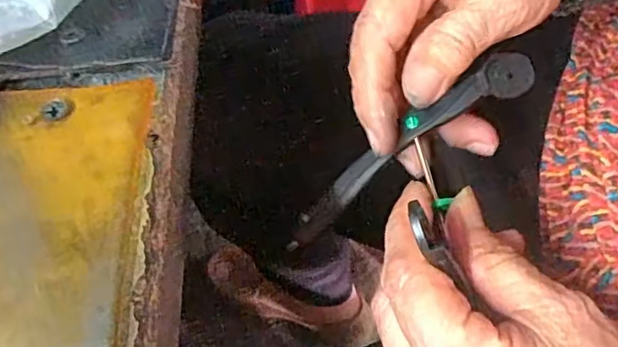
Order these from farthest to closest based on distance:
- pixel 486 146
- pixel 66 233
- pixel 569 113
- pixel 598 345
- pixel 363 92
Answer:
pixel 569 113 > pixel 486 146 > pixel 363 92 > pixel 598 345 > pixel 66 233

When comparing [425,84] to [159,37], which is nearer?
[159,37]

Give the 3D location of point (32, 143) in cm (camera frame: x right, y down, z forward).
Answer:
(-7.4, -0.8, 16.2)

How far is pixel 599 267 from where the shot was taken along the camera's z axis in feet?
0.795

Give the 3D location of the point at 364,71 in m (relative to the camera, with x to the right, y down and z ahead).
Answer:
(0.021, -0.037, 0.221)

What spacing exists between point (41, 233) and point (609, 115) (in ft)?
0.734

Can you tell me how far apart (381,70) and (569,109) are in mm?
123

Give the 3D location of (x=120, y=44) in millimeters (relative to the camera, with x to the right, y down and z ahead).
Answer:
(-53, -36, 171)

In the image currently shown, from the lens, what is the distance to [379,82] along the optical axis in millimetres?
219

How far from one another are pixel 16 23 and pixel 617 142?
219 millimetres

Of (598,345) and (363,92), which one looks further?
(363,92)

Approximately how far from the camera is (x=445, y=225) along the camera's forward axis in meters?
0.210

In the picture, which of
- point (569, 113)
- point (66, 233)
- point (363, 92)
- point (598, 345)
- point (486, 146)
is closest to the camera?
point (66, 233)

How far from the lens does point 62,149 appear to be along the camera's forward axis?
0.161 metres

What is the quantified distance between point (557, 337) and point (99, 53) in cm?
15.4

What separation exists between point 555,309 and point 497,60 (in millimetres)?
99

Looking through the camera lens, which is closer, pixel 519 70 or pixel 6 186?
pixel 6 186

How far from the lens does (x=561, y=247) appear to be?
0.272 m

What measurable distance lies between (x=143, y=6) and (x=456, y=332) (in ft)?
0.430

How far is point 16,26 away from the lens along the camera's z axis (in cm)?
15.6

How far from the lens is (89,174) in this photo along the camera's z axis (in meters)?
0.156

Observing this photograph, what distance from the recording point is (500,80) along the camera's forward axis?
231 millimetres

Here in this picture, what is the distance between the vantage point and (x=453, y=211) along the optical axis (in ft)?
0.685
